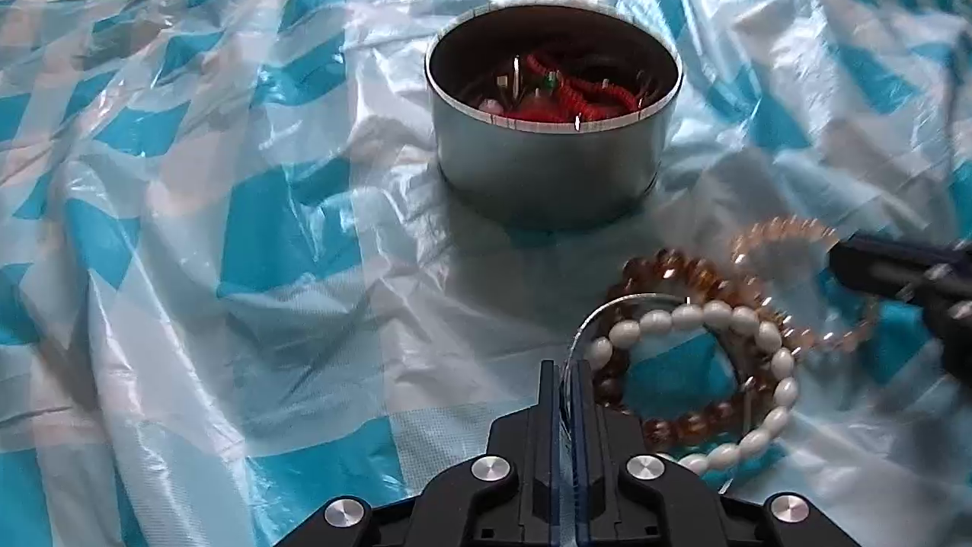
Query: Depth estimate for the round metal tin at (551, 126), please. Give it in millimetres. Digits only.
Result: 140
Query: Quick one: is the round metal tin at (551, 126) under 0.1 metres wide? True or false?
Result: True.
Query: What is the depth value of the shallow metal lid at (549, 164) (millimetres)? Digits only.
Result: 151
